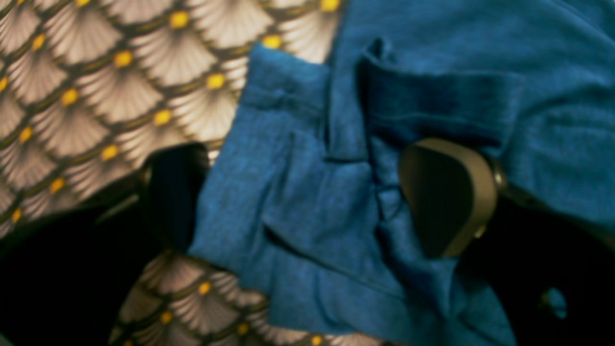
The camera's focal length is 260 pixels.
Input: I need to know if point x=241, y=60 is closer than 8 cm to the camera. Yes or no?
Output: No.
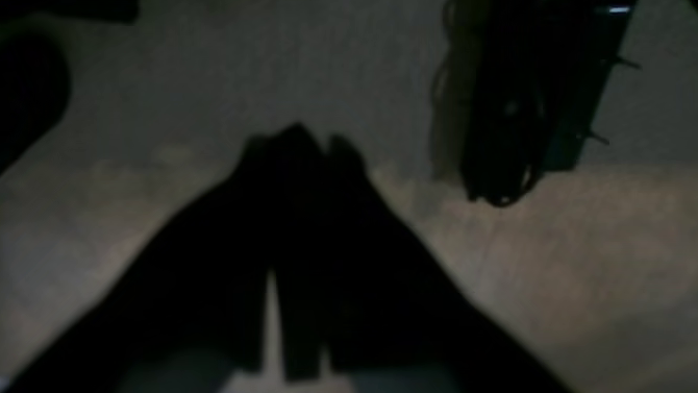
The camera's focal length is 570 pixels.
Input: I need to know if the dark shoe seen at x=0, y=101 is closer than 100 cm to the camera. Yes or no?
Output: Yes.
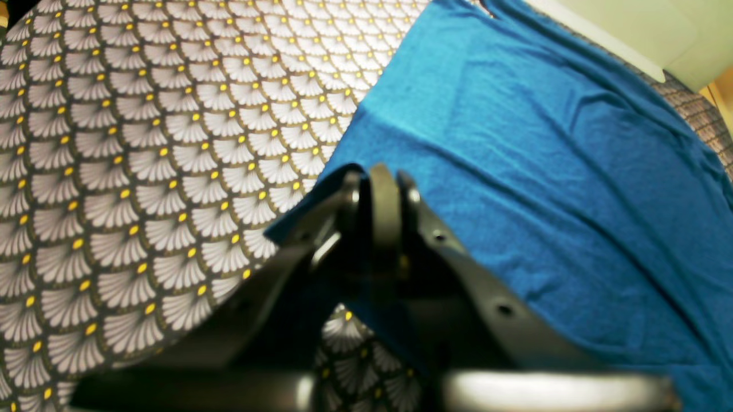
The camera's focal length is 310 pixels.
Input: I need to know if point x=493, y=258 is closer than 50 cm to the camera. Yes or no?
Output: Yes.
